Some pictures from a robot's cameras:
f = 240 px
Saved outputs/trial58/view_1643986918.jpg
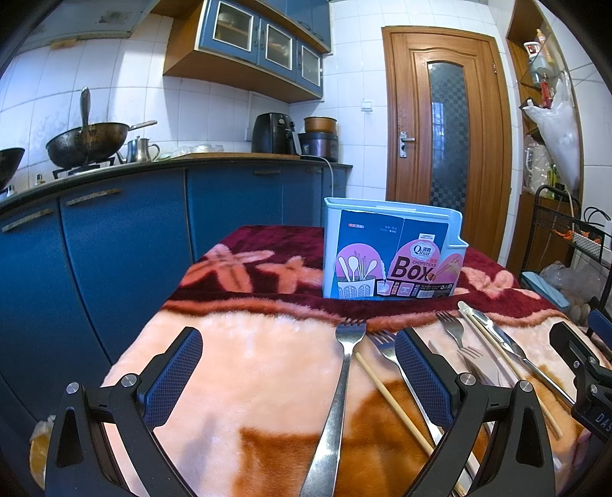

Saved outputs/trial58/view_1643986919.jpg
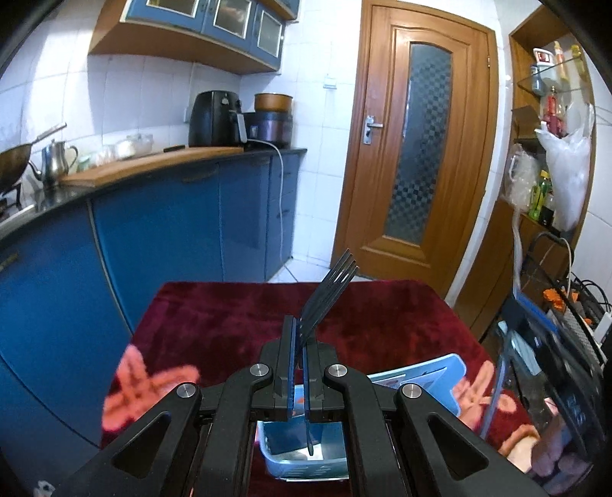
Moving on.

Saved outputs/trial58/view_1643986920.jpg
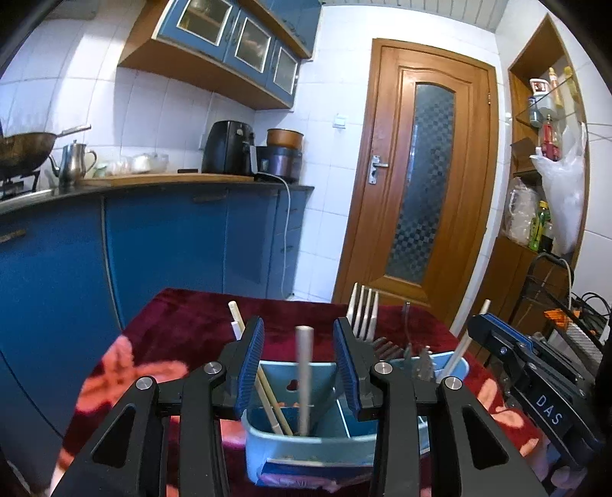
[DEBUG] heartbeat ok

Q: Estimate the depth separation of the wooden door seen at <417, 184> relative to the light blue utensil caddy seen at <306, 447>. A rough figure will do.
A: 113cm
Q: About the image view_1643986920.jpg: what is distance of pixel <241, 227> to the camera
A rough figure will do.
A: 93cm
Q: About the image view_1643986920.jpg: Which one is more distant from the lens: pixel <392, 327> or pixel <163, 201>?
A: pixel <163, 201>
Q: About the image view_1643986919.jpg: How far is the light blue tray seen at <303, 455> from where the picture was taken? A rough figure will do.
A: 19cm
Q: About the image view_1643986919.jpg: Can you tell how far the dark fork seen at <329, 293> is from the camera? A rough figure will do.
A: 11cm
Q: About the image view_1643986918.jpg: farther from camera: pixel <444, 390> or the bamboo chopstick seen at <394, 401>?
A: the bamboo chopstick seen at <394, 401>
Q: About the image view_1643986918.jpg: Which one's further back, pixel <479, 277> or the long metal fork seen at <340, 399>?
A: pixel <479, 277>
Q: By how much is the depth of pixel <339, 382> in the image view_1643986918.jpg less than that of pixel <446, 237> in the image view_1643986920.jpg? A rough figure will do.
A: 107cm
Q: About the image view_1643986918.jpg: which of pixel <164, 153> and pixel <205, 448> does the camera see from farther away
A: pixel <164, 153>
